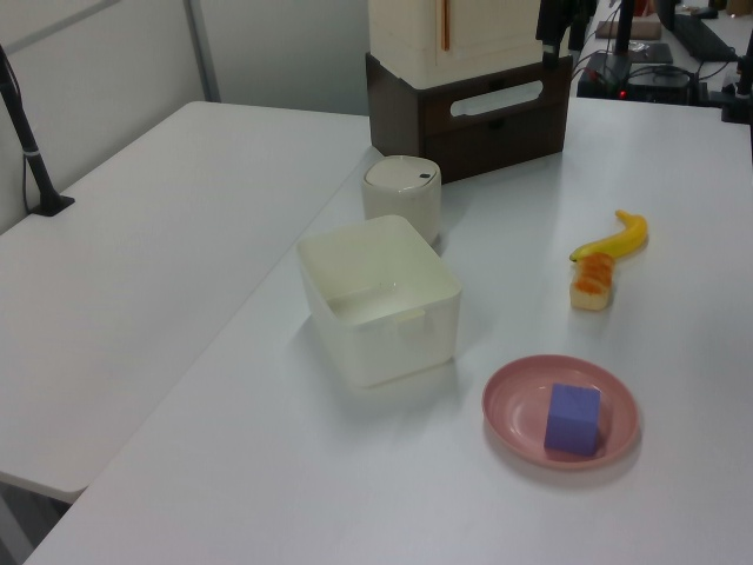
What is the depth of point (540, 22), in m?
0.976
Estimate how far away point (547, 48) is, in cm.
100.7
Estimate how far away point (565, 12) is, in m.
0.990
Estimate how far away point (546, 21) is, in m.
0.971
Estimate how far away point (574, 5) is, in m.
0.986
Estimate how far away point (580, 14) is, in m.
1.042
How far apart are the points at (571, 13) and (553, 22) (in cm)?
4.2
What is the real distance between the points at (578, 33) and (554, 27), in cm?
12.1
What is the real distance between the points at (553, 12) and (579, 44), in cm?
13.6
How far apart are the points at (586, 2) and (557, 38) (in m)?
0.082
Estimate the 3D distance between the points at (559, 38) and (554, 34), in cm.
2.0
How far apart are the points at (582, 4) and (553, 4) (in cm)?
8.5
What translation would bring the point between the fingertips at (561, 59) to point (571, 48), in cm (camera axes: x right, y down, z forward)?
2.2, -2.5, 3.0
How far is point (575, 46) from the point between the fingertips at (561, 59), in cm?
4.5
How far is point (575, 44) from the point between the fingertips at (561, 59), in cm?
4.5
